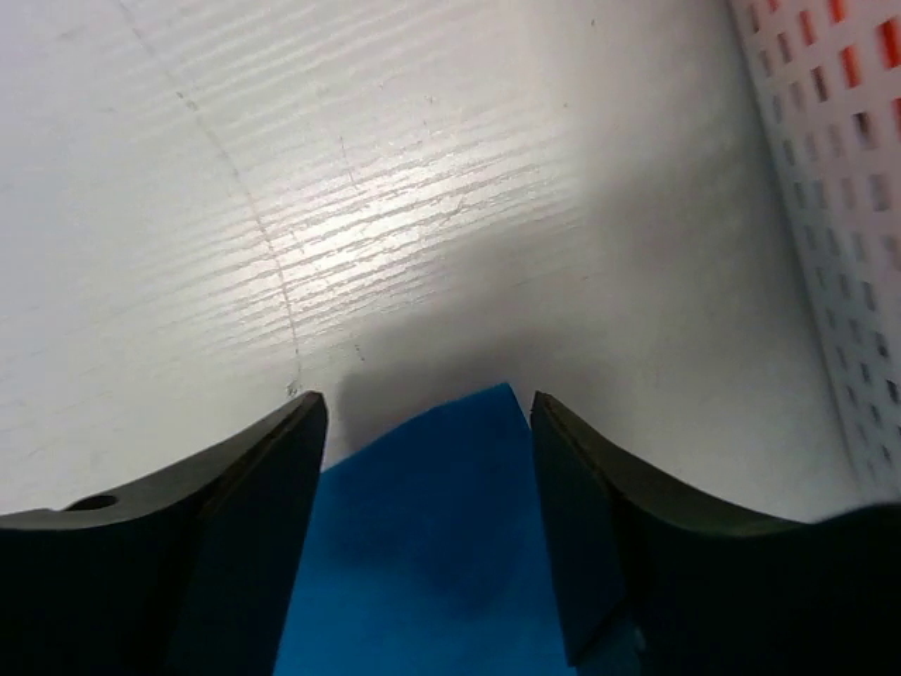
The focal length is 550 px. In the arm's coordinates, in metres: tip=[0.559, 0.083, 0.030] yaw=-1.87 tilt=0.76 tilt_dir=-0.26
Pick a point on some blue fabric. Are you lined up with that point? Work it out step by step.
Blue fabric: at (424, 576)
Spot straight below the gripper: (431, 397)
Offset right in the picture ~ -0.003 m
Offset up in the picture ~ -0.057 m
Picture right, in the arm's axes = (cos(yaw), sin(yaw)) = (cos(-1.87), sin(-1.87)) = (-0.295, -0.956)
Picture up, in the arm's axes = (-sin(yaw), cos(yaw)) = (0.956, -0.295)
Move = offset right * picture right + offset up * picture up = -0.003 * (-0.295, -0.956) + (-0.057) * (0.956, -0.295) = (-0.054, 0.020) m
Goal = tip + move = (0.559, 0.083) + (-0.054, 0.020) = (0.505, 0.103) m
Distance to move = sqrt((-0.054)**2 + 0.020**2) = 0.058 m
Lined up (within 0.02 m)? 0.058 >= 0.02, so no
